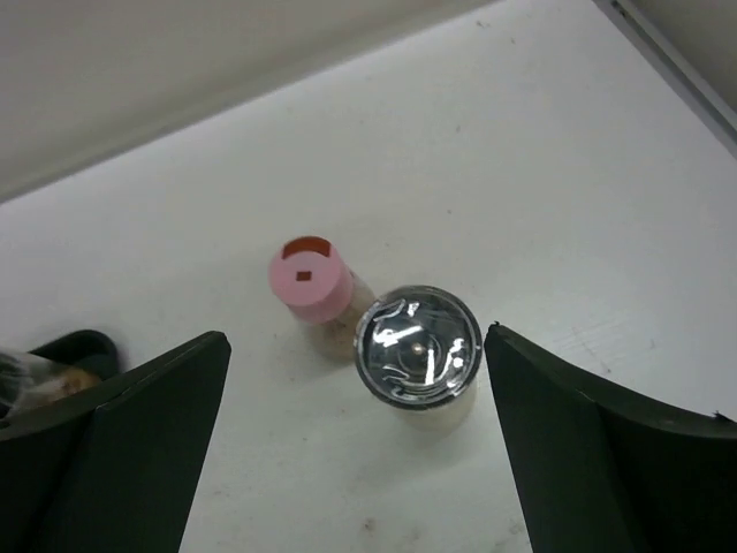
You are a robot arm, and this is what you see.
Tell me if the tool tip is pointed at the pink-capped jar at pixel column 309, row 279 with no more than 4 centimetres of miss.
No

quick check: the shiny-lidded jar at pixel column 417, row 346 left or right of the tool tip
The shiny-lidded jar at pixel column 417, row 346? right.

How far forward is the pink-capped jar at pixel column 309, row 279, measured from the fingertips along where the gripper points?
Close to 9.5 centimetres.

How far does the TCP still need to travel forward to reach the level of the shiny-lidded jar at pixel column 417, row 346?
Roughly 3.8 centimetres ahead of the tips.

